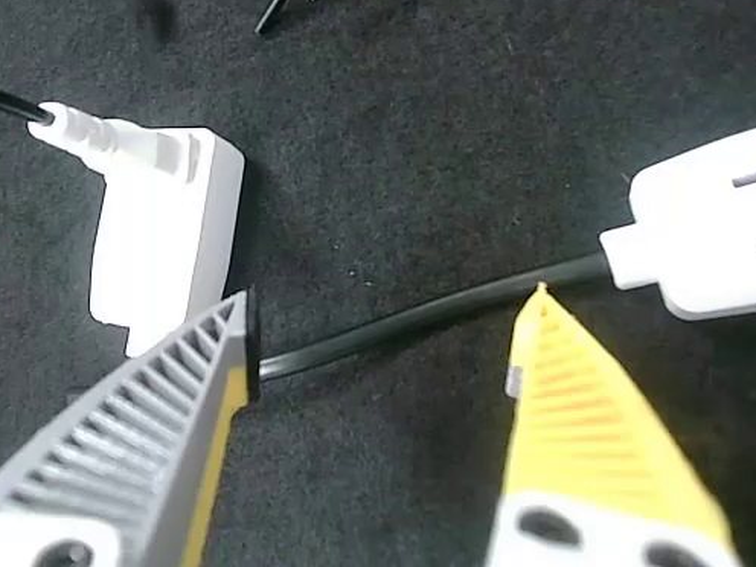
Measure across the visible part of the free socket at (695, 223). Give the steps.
Real span ≈ 3.1 cm
Endpoints: (695, 150), (695, 320)
Apparent span = 320 - 150 = 170 px
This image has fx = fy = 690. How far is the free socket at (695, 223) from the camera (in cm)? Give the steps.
Distance = focal length * real span / apparent span = 690 * 3.1 / 170 = 12.6 cm
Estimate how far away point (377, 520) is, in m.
0.144
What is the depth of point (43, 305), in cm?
19.1
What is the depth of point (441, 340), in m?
0.149
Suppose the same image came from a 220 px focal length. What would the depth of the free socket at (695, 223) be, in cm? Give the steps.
Distance = focal length * real span / apparent span = 220 * 3.1 / 170 = 4.0 cm
